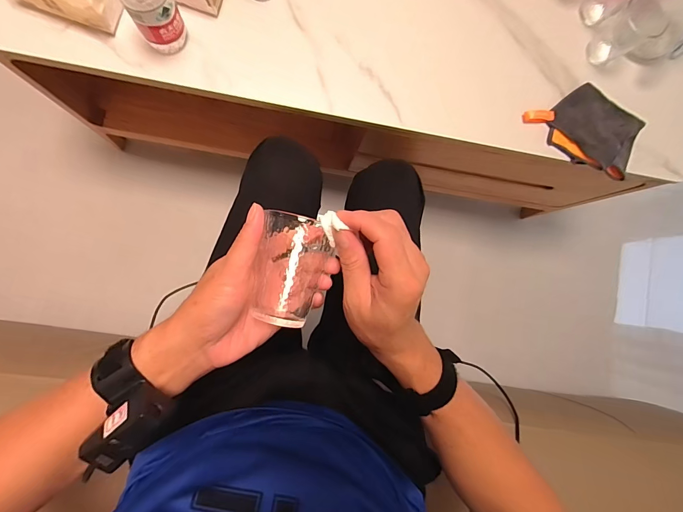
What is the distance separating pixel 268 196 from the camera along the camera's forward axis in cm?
46.0

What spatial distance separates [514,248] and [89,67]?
1888 millimetres

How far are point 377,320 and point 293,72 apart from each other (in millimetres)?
451

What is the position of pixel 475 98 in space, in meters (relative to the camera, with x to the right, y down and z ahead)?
(0.231, -0.272, 0.611)

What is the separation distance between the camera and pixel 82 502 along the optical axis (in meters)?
0.447

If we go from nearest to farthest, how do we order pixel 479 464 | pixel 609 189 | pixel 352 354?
1. pixel 479 464
2. pixel 352 354
3. pixel 609 189

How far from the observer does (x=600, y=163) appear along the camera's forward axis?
0.575 metres

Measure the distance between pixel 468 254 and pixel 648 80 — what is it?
1.619 metres

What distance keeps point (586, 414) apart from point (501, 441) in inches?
32.63

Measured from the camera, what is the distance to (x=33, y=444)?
278mm

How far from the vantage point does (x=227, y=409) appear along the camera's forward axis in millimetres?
432

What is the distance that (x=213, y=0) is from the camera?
20.38 inches

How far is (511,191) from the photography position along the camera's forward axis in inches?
33.98

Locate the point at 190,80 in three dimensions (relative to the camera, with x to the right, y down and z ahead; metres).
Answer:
(-0.231, -0.270, 0.543)

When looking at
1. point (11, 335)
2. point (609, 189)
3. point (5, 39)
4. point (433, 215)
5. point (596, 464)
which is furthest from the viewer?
point (433, 215)

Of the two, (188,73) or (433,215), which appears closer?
(188,73)

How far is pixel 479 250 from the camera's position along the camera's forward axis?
7.048 feet

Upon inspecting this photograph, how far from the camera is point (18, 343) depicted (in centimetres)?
79.7

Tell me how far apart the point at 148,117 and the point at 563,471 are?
4.660ft

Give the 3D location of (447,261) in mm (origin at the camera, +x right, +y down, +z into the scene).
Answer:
(699, 36, 2328)

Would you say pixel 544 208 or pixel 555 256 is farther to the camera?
pixel 555 256

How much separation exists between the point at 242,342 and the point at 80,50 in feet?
1.693

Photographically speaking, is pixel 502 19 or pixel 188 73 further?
pixel 502 19
